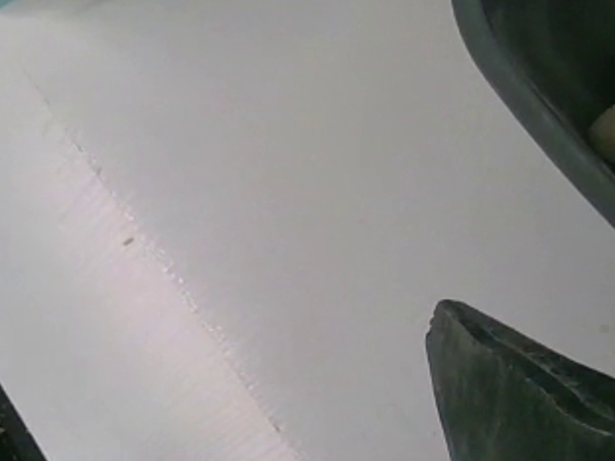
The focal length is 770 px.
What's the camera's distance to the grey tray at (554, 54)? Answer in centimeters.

The distance from the camera to the grey tray at (554, 54) is 28.8cm.

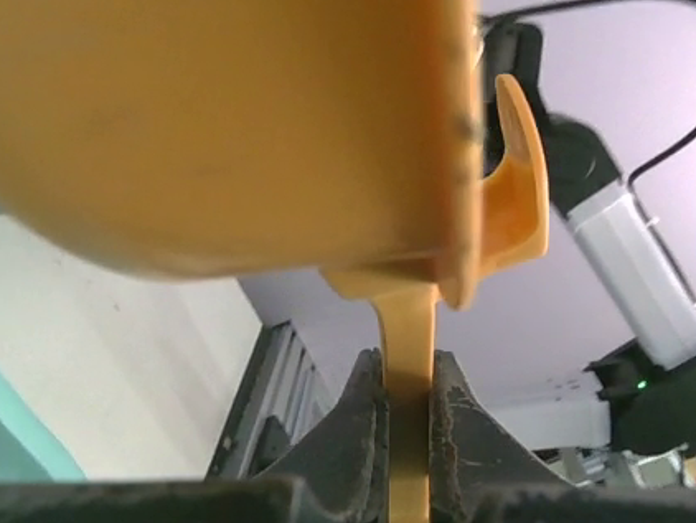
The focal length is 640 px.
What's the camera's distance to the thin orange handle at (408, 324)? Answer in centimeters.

The distance from the camera to the thin orange handle at (408, 324) is 11.0cm.

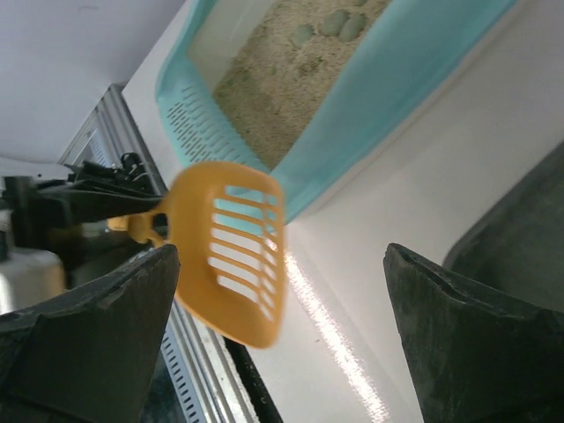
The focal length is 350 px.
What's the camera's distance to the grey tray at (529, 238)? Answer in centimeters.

The distance from the camera to the grey tray at (529, 238) is 32.2cm.

